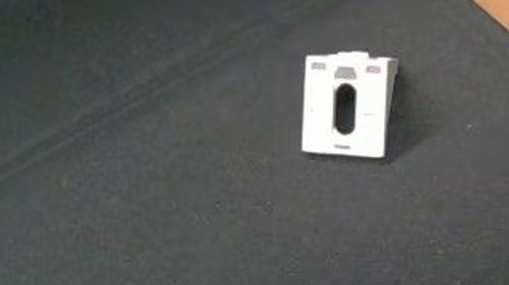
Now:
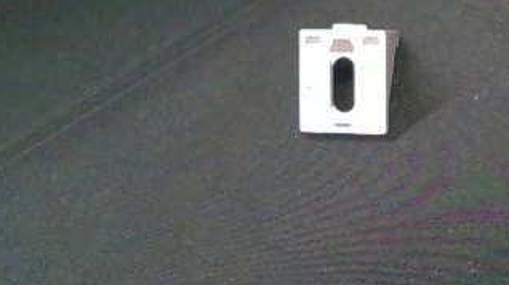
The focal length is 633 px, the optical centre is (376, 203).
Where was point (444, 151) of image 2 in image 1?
[437, 175]
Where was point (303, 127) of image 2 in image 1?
[305, 147]
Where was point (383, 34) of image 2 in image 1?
[384, 63]
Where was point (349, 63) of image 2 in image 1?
[352, 89]
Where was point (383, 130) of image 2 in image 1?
[381, 153]
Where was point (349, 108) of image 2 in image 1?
[350, 131]
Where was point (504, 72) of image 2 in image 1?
[496, 103]
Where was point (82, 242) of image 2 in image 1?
[89, 248]
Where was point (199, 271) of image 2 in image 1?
[201, 280]
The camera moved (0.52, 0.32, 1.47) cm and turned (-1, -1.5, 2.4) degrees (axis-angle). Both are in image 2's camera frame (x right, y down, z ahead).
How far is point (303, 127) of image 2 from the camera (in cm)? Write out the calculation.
Match in image 1: (305, 147)
Lens distortion: small
With the camera's turn undone = (305, 147) rotated by (1, 1.5, -2.4) degrees = (319, 139)
Disparity in x = 319 − 303 = 16 px
Pixels from centre = 319 − 376 = -57 px
Depth = (focal length × move right − pixels from centre × move ahead) / disparity = (633 × 0.52 − (-57) × 1.47) / 16 = (329.16 − (-83.79)) / 16 = 412.95 / 16 = 25.8 cm
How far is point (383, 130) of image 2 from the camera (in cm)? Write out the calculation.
Match in image 1: (381, 153)
Lens distortion: small
With the camera's turn undone = (381, 153) rotated by (1, 1.5, -2.4) degrees = (395, 141)
Disparity in x = 395 − 383 = 12 px
Pixels from centre = 395 − 376 = 19 px
Depth = (focal length × move right − pixels from centre × move ahead) / disparity = (633 × 0.52 − 19 × 1.47) / 12 = (329.16 − 27.93) / 12 = 301.23 / 12 = 25.1 cm
